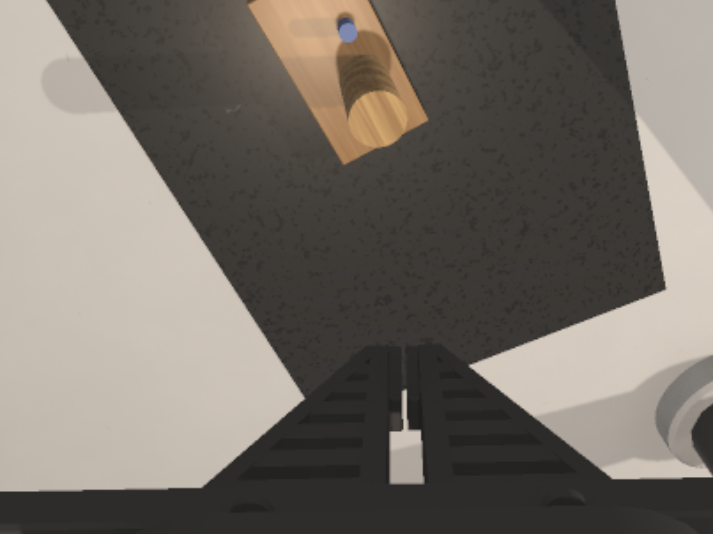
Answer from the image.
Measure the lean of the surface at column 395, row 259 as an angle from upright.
90°

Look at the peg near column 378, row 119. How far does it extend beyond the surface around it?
0.05 m

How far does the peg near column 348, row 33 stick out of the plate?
0.01 m

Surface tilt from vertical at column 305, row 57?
90°

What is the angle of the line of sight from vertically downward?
33°

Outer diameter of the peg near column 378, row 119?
0.02 m

